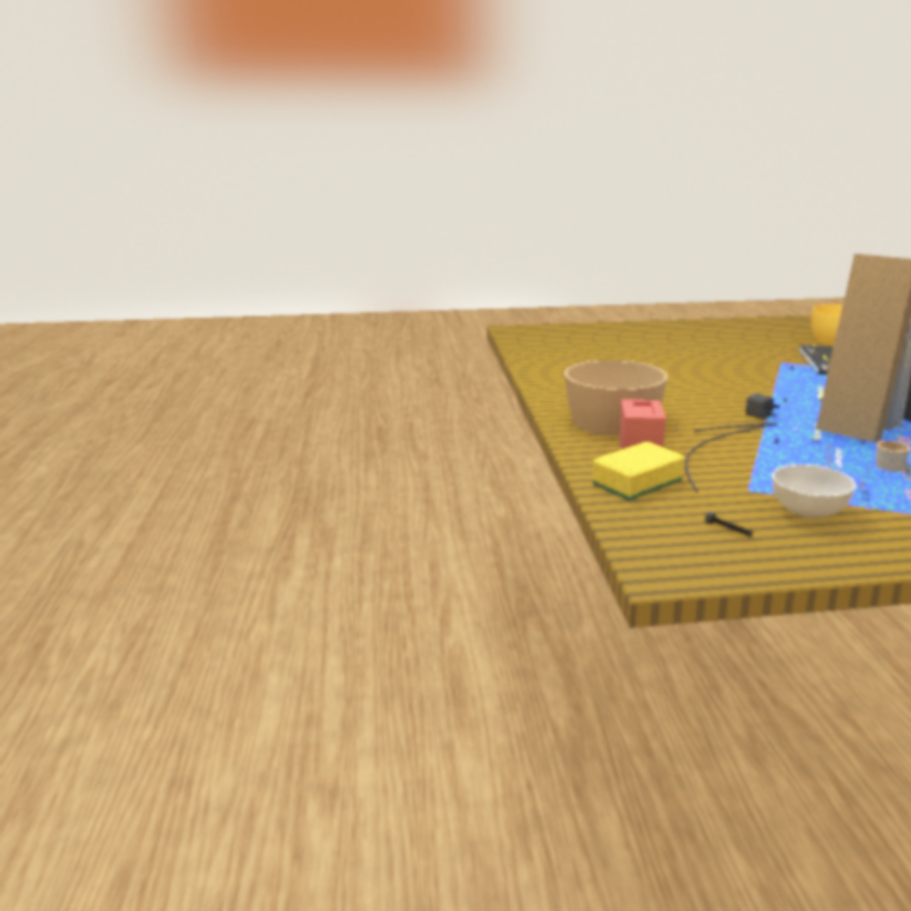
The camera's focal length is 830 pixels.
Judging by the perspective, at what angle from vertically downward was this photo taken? 68°
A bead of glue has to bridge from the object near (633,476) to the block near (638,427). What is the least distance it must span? 12 millimeters
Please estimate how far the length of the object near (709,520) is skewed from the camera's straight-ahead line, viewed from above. 38°
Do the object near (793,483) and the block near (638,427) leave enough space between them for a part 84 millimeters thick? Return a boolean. true
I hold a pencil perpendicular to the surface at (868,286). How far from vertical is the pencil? 77°
